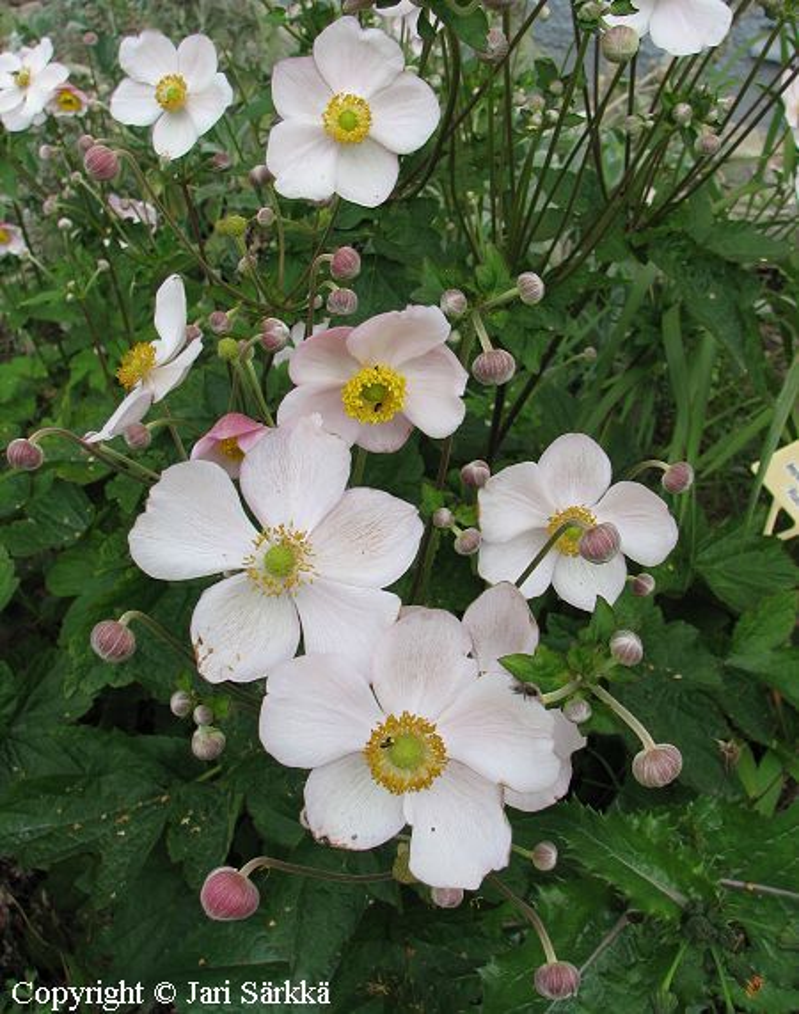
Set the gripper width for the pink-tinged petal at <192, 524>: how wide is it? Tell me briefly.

Around 3.2 cm, I'd say.

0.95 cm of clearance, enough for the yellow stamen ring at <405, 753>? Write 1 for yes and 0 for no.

0

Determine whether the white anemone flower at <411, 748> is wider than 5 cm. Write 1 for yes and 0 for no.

1

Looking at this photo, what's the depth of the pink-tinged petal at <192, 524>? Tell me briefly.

Close to 37.3 cm.

